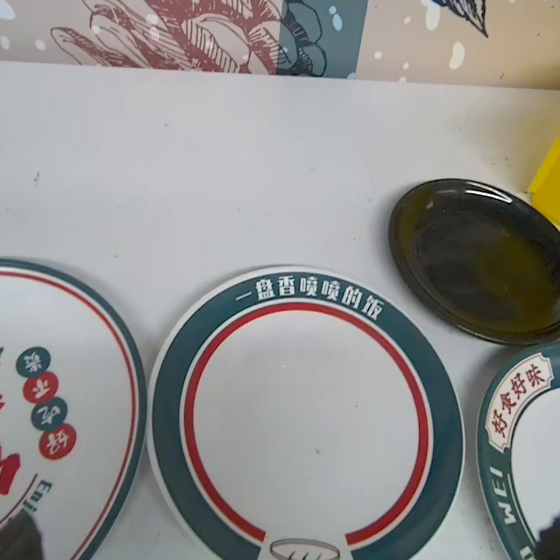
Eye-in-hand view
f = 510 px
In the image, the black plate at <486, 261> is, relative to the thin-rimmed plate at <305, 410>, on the right.
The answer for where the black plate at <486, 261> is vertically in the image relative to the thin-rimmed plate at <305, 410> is up.
